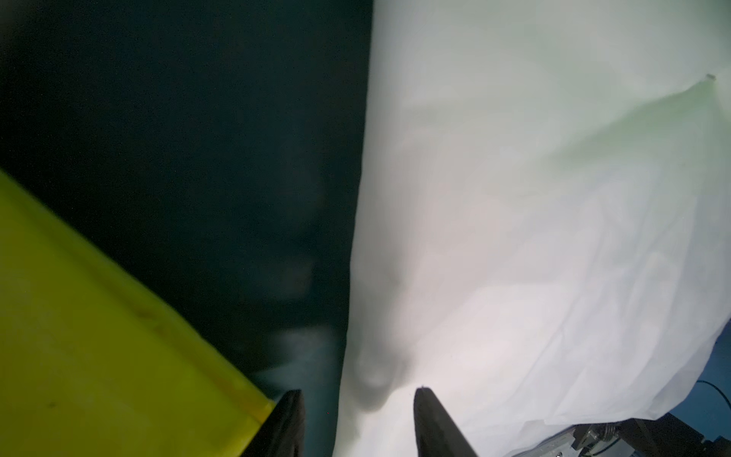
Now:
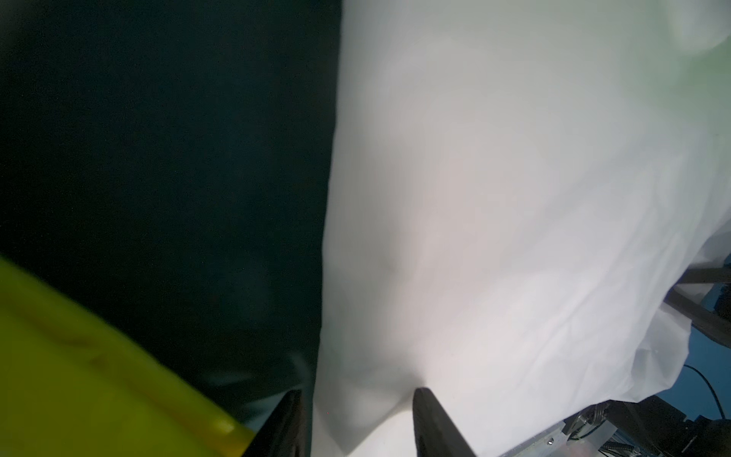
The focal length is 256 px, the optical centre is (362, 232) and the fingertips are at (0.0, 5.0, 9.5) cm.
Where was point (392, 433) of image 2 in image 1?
[399, 423]
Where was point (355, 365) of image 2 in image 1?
[369, 357]
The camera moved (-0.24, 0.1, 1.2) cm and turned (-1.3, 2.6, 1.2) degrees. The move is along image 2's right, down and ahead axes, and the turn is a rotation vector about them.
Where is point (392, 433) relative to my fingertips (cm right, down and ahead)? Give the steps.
In image 1: (399, 423)
Lens distortion: small, but non-square pixels can throw off triangulation
Estimated depth ≈ 11.1 cm
Right of the camera ≈ 1.3 cm
Down from the camera ≈ 8.2 cm
Offset = (right, down, depth) - fingertips = (1.3, 8.2, 11.1) - (0.0, 5.0, 9.5) = (1.3, 3.2, 1.6) cm
If I closed now, would that point be between the fingertips? no
